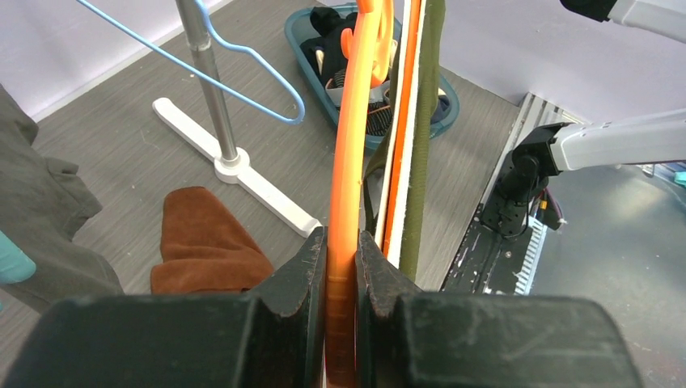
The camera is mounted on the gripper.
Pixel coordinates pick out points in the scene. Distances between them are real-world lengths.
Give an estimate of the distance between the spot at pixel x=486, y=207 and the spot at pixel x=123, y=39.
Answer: 0.755 metres
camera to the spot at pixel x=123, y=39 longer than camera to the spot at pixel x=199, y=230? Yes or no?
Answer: yes
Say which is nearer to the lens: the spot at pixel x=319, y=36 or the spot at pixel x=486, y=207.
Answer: the spot at pixel x=486, y=207
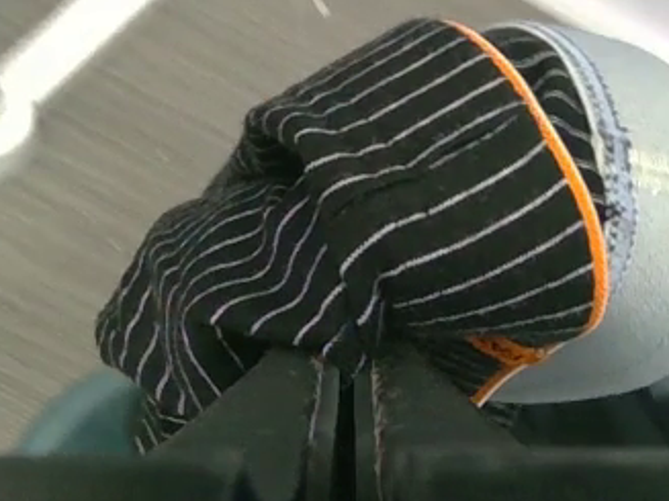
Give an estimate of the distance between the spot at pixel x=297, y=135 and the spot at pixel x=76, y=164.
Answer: 0.408 metres
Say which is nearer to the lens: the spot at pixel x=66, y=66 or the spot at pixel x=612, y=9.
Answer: the spot at pixel x=66, y=66
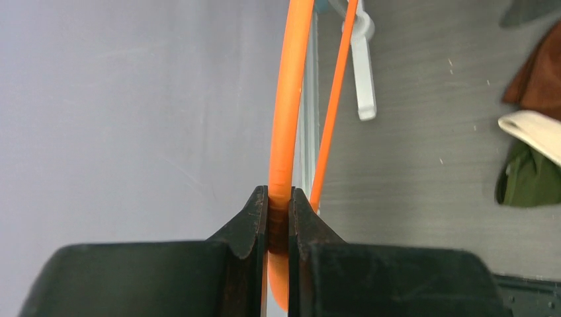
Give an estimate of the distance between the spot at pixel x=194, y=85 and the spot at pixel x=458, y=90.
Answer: 0.417 metres
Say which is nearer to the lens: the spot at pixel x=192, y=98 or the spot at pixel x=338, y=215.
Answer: the spot at pixel x=192, y=98
